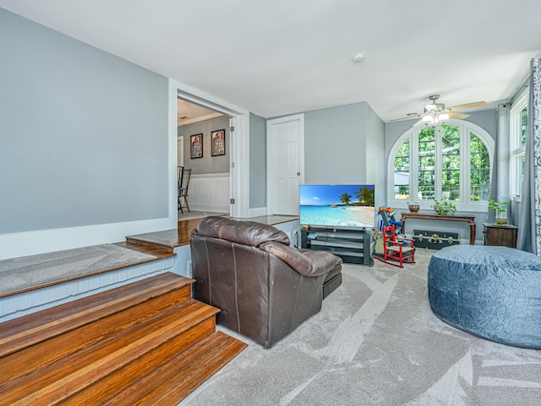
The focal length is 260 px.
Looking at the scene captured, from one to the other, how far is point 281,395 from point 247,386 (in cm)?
20

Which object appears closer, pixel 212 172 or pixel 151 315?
pixel 151 315

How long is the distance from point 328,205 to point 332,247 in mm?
649

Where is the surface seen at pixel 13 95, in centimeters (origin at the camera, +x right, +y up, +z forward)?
(-220, 92, 217)

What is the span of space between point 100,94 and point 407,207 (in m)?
5.66

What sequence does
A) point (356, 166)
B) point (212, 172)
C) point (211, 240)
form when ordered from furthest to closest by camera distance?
point (212, 172) → point (356, 166) → point (211, 240)

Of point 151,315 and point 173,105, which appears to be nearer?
point 151,315

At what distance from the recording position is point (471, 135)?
5023 millimetres

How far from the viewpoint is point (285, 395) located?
4.59 feet

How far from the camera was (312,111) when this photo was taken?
15.7 ft

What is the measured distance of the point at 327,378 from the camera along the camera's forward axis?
4.99 ft

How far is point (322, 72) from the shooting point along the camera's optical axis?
10.7 ft

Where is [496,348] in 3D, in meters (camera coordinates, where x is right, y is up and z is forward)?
(1.57, -1.01, 1.82)

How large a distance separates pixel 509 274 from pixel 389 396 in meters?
1.29

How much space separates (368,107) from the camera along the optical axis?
440 cm

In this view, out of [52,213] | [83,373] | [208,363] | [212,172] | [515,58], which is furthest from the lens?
[212,172]

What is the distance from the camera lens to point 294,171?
504 centimetres

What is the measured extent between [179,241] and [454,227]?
5200 mm

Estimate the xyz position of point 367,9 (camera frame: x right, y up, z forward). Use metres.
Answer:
(0.78, 1.57, 2.12)

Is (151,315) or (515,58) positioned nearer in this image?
(151,315)

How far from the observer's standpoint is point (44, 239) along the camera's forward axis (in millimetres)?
2365

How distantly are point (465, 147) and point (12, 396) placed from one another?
6596 mm

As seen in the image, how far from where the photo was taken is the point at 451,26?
2350 millimetres
